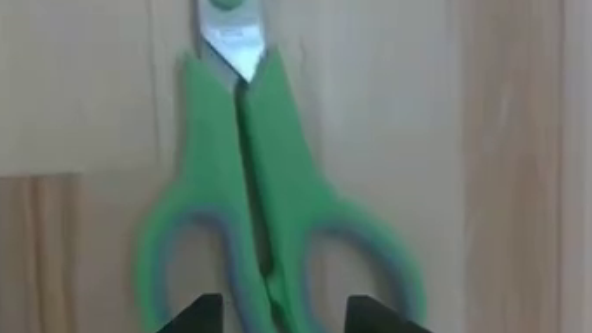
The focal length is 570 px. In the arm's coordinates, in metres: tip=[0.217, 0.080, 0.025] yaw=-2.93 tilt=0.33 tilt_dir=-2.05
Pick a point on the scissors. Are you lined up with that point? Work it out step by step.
Scissors: pixel (284, 173)
Where the gripper would land: (240, 274)
Gap right in the image ~ 0.012 m
Gap up in the image ~ 0.026 m
Image right, in the arm's axes = (cos(yaw), sin(yaw)) = (cos(-2.93), sin(-2.93)) = (-0.978, -0.210)
Image up, in the arm's axes = (-sin(yaw), cos(yaw)) = (0.210, -0.978)
Move = gap right * image right + gap up * image up = 0.012 * (-0.978, -0.210) + 0.026 * (0.210, -0.978) = (-0.006, -0.028) m
Goal = tip + move = (0.217, 0.080) + (-0.006, -0.028) = (0.211, 0.052) m
Length of the move = sqrt((-0.006)**2 + (-0.028)**2) = 0.029 m
Lined up (within 0.02 m)? 0.029 >= 0.02, so no
